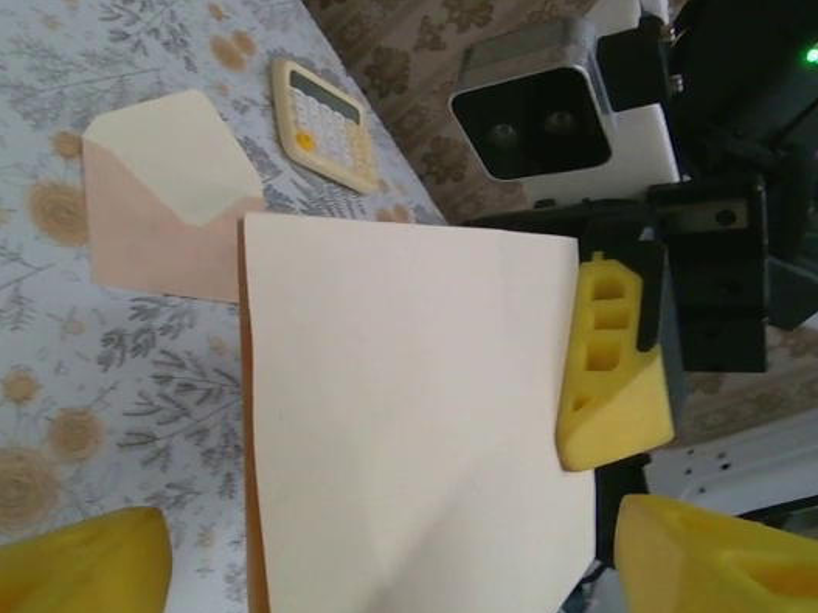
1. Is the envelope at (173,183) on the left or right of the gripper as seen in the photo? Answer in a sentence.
Measured against the claw, the envelope at (173,183) lies left.
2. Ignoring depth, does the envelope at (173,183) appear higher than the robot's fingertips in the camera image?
Yes.
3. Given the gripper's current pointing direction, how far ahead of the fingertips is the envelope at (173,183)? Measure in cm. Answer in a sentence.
Counting only the direction the gripper points, the envelope at (173,183) is ahead of the jaw tips by 38.6 cm.
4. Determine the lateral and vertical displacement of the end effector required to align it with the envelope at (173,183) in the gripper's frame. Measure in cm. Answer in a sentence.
To line the gripper up with the envelope at (173,183) in its own frame, it should move 15.8 cm left and 4.3 cm down.
